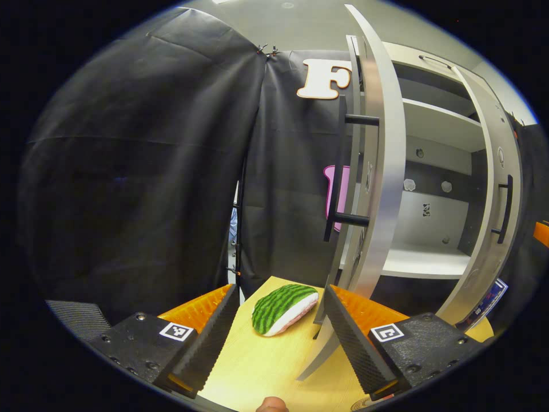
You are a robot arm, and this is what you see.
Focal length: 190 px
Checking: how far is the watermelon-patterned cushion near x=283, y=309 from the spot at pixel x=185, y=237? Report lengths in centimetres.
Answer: 37.2 centimetres
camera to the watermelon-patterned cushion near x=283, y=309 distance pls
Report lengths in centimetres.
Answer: 42.6 centimetres
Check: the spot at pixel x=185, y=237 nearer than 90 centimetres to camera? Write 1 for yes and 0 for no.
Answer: 1
